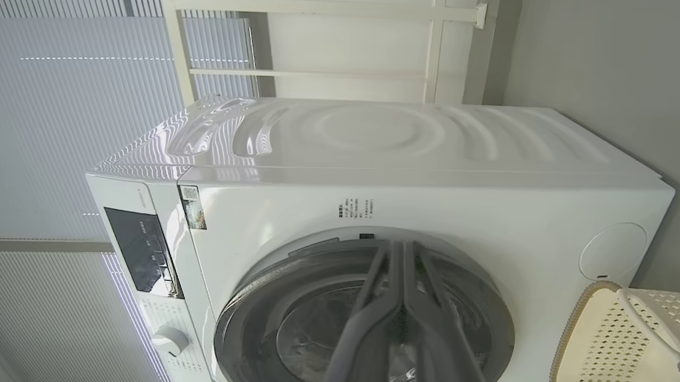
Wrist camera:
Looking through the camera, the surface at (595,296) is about 46.6 cm away.
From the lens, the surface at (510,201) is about 44.9 cm away.
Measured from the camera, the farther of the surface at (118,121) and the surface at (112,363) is the surface at (112,363).
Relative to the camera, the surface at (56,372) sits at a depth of 224.1 cm.
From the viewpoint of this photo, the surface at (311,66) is 118.0 cm away.
